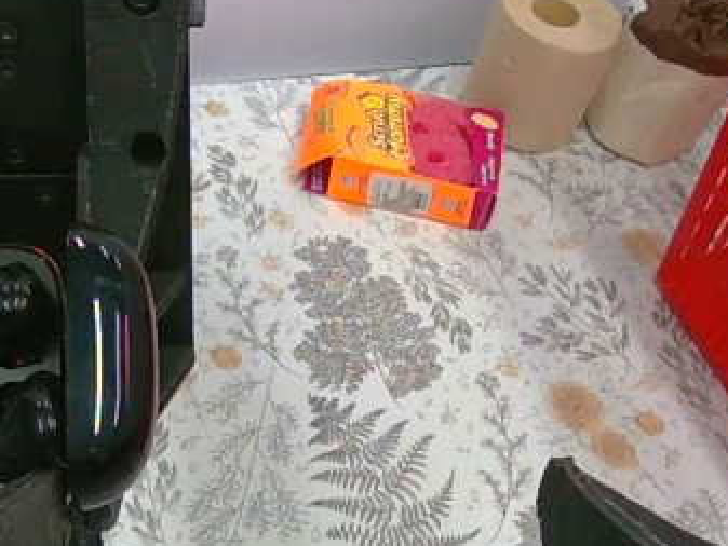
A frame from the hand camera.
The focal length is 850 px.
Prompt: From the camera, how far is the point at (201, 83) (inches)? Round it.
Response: 33 in

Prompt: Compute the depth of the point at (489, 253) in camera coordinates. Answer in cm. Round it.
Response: 69 cm

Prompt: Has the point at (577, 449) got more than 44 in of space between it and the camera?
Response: no

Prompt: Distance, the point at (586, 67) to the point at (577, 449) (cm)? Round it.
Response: 32 cm

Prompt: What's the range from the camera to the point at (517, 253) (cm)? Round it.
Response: 70 cm

